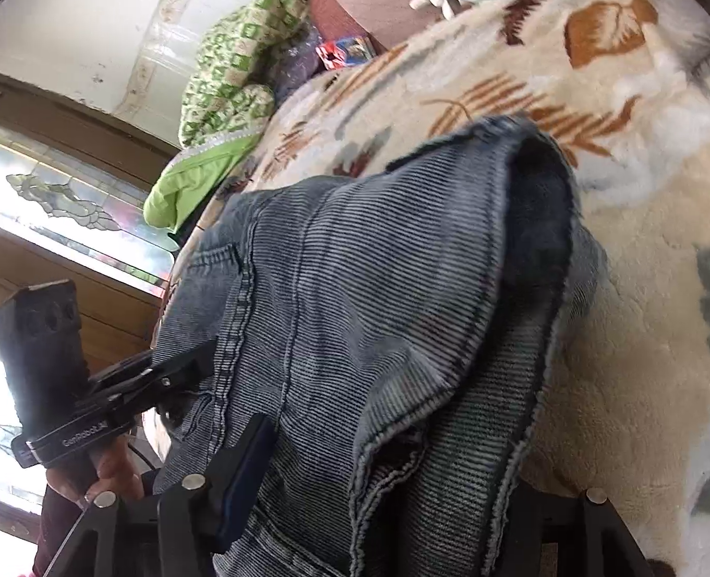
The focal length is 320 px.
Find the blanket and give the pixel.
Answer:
(627, 200)

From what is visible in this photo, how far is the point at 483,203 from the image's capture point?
0.07 meters

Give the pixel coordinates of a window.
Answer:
(53, 200)

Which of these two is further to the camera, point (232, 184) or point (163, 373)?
point (232, 184)

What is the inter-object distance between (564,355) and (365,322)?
0.245 feet

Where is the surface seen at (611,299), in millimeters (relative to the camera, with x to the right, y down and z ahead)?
(95, 0, 91)

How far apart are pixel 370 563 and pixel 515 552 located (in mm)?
38

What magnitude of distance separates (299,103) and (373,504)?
2.077 feet

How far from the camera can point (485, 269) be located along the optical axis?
65 mm

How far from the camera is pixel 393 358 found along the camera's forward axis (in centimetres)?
7.8

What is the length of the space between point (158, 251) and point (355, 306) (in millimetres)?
1207

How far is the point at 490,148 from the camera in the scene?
7.1cm

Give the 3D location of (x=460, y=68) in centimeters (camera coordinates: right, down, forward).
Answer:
(10.0, -21.5, 24.2)

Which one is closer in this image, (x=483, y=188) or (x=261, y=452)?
(x=483, y=188)

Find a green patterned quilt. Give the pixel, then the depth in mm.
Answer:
(236,69), 532 mm

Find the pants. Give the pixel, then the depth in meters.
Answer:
(367, 303), 0.087 meters

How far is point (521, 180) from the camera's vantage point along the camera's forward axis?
7.6 cm

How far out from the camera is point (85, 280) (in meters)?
0.80

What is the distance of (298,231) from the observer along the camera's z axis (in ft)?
0.38

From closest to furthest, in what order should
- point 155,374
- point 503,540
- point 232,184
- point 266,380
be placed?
point 503,540, point 266,380, point 155,374, point 232,184

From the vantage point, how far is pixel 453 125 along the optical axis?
0.21 m
